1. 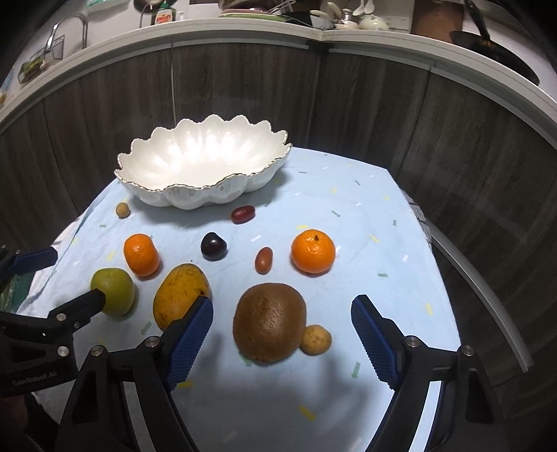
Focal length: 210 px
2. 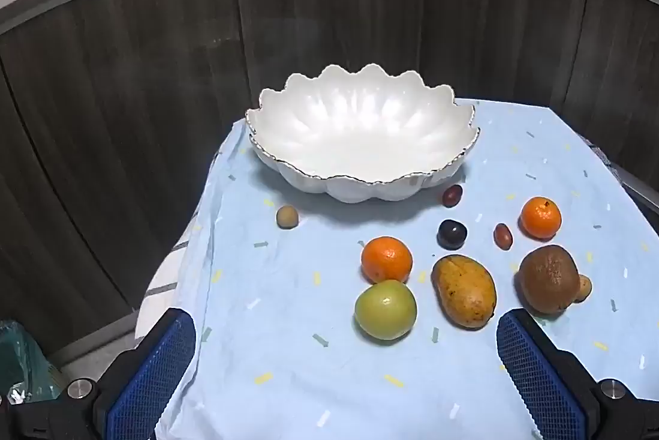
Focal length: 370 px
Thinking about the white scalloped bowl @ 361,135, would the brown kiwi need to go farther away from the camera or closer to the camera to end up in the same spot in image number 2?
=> farther
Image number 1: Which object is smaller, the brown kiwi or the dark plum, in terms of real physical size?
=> dark plum
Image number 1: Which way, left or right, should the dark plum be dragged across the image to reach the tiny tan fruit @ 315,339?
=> right
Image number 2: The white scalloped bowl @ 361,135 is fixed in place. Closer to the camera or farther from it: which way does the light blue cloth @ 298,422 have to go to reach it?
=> farther
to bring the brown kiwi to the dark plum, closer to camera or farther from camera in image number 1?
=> farther
